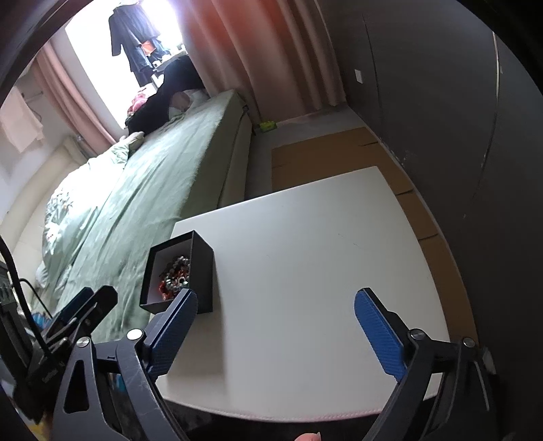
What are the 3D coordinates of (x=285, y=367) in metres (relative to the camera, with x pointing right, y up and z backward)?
(0.012, -0.150, -0.199)

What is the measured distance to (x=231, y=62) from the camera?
1.107 meters

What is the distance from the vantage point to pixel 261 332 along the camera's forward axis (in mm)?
235

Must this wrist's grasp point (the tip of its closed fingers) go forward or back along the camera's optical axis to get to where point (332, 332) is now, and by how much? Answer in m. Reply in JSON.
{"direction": "forward", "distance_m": 0.078}

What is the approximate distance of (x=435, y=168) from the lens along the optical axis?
1.843 ft

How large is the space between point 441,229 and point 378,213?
1.963 feet

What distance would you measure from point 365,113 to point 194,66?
125.4 cm

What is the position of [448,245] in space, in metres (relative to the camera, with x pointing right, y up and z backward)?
(0.639, -0.045, -0.569)

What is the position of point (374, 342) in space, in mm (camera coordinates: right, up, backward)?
(43, -47, -73)

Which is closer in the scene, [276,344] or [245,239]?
[276,344]

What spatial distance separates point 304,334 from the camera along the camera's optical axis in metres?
0.216

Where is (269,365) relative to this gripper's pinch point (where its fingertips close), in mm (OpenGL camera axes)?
(-6, -115, -76)

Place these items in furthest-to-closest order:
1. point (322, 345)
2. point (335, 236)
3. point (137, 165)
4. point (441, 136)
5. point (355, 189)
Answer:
point (137, 165) > point (441, 136) > point (355, 189) > point (335, 236) > point (322, 345)

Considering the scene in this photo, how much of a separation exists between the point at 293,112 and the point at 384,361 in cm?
171.0

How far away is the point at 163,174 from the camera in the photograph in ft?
2.186

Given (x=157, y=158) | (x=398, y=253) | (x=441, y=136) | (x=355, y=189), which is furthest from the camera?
(x=157, y=158)

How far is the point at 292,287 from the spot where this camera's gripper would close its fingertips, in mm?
135

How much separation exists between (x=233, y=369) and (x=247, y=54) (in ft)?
5.367

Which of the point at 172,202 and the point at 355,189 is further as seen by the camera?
the point at 172,202

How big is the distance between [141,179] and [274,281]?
805mm

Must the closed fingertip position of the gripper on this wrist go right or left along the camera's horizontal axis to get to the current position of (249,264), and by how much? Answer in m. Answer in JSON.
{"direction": "left", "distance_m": 0.038}

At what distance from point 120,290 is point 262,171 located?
1015 millimetres

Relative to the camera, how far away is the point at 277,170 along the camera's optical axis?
45.88 inches

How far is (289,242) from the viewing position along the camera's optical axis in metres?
0.301

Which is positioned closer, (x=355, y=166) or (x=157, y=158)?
(x=157, y=158)

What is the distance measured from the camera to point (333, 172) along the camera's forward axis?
1001mm

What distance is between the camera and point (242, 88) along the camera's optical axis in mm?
1283
